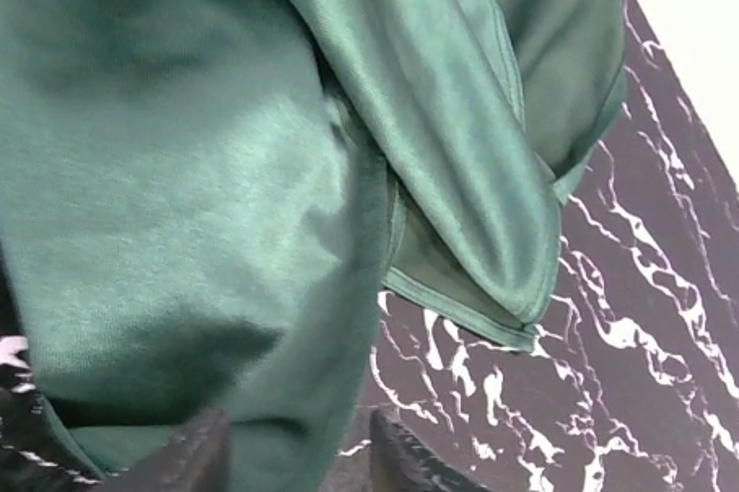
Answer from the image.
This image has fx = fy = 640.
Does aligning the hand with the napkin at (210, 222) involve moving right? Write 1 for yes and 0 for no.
0
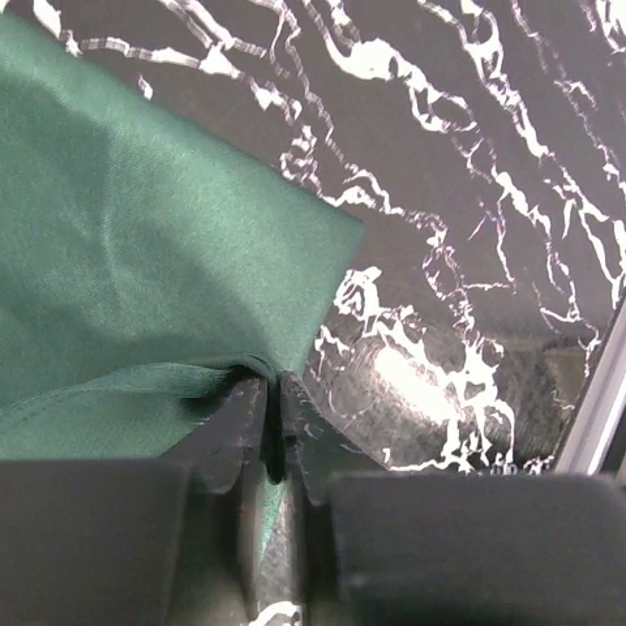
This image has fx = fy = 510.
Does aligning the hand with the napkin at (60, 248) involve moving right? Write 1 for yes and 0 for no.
0
